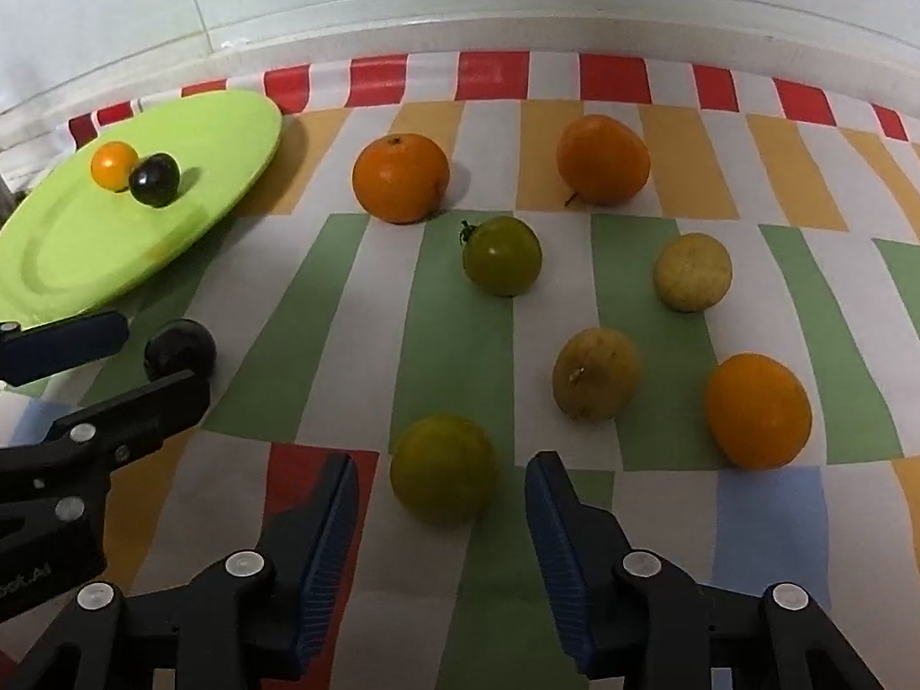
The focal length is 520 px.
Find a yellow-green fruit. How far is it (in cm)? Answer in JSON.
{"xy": [443, 468], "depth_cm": 12.6}
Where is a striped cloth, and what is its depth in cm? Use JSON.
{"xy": [855, 337], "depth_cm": 15.3}
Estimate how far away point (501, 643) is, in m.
0.11
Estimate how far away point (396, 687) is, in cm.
10.7
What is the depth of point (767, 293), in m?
0.17
